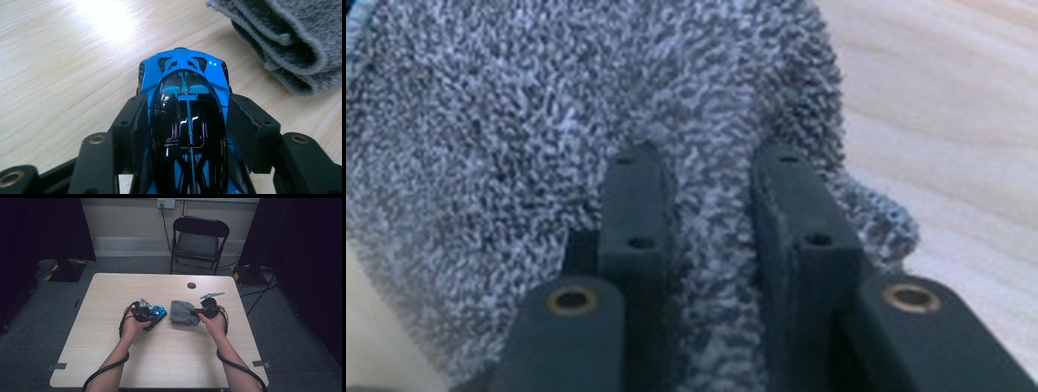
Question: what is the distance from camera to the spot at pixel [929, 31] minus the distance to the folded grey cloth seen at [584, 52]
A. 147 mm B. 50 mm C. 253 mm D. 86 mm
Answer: D

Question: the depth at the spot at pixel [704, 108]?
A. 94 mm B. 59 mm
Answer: A

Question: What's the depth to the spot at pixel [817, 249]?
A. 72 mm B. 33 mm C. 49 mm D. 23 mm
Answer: A

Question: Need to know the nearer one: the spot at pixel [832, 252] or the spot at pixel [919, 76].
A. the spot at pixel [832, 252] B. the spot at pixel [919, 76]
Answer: A

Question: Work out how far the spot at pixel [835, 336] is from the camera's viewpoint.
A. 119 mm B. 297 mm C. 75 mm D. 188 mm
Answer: C

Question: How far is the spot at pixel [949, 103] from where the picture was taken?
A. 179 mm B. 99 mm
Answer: A

